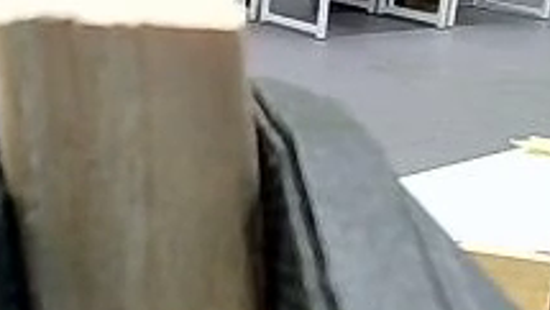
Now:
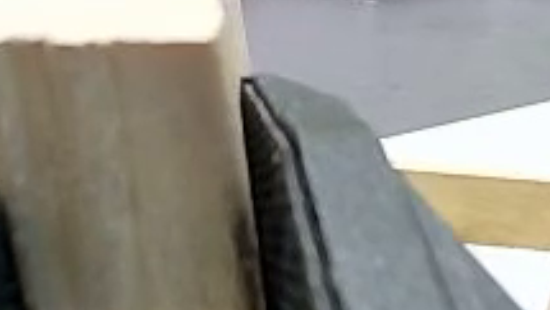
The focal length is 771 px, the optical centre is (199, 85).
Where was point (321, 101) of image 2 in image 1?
on the gripper
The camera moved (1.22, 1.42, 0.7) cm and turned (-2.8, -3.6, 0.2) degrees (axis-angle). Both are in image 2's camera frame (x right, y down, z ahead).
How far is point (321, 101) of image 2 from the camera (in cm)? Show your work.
Same point in image 1: it moves with the camera, so can't triangulate
Depth by eye ≈ 7.8 cm
